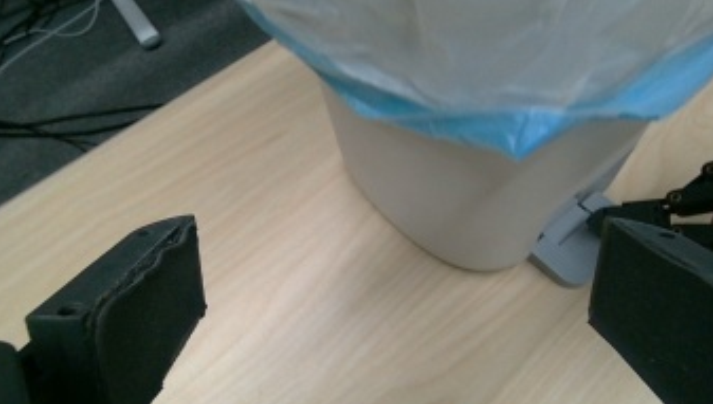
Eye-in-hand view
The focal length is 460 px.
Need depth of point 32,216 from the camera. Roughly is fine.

about 38 centimeters

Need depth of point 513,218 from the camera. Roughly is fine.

about 24 centimeters

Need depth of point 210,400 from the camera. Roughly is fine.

about 28 centimeters

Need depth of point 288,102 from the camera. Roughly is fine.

about 42 centimeters

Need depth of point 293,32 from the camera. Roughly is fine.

about 19 centimeters

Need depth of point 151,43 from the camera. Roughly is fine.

about 154 centimeters

